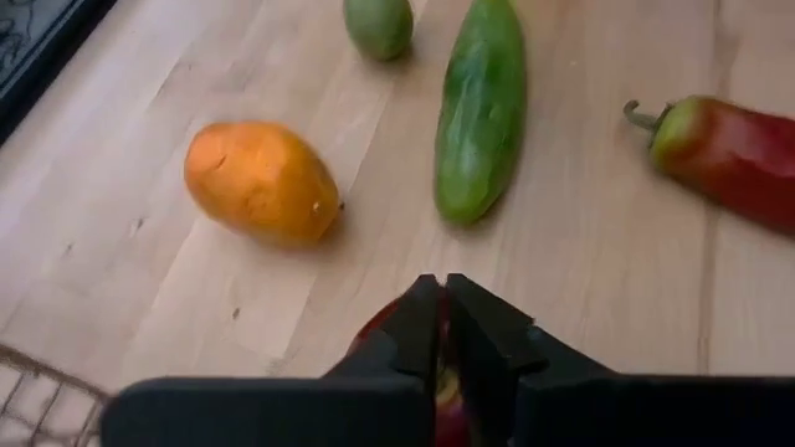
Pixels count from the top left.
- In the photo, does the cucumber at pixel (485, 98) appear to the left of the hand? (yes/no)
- no
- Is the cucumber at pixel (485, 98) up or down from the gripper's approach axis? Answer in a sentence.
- In the gripper's own frame, the vertical direction toward the cucumber at pixel (485, 98) is up.
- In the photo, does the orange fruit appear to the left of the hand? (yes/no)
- yes
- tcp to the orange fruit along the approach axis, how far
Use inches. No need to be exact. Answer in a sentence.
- Depth-wise, along the approach, the orange fruit lies in front of the fingers by 3 inches.
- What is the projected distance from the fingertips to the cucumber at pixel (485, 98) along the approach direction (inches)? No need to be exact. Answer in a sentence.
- For the fingertips to be even with the cucumber at pixel (485, 98), the arm must advance 5 inches.
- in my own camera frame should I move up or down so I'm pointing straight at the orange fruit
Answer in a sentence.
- Pointing the TCP at the orange fruit means moving it in the image up.
